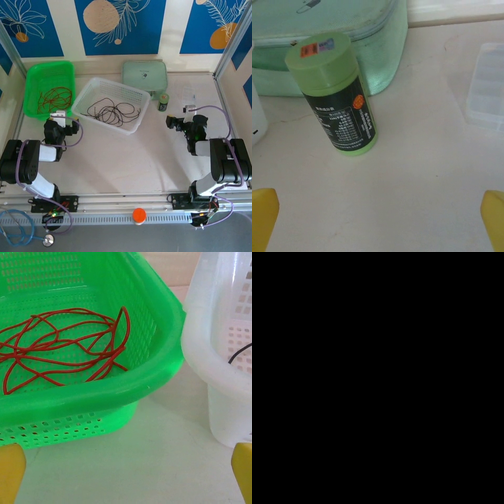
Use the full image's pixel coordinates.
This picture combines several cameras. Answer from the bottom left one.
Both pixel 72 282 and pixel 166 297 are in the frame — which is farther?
pixel 72 282

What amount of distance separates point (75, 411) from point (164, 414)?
115 mm

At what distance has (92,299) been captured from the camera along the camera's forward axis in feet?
1.115

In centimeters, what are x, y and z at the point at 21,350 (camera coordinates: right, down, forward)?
(-12.7, -3.3, 24.8)

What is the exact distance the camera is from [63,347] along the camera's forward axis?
258 mm

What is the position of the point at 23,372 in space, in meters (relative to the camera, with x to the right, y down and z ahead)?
(-0.115, -0.006, 0.231)

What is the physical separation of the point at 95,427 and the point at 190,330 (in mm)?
99

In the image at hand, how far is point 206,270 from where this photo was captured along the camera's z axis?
0.155m

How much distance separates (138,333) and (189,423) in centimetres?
9.1

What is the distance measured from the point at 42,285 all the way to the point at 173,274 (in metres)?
0.250

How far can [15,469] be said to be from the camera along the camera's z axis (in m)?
0.088

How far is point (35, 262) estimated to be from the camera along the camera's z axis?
0.343m

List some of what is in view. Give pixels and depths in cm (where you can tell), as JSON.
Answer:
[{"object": "tabletop", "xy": [166, 451], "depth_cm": 16.6}, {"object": "green basket", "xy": [61, 404], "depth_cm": 9.0}, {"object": "red cable", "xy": [50, 348]}, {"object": "white basket", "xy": [208, 357], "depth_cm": 8.6}]

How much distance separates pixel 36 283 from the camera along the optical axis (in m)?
0.361

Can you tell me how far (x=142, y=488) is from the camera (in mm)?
148

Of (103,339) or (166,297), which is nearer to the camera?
(166,297)

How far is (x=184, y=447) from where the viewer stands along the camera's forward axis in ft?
0.553

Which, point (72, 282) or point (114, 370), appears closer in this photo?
point (114, 370)
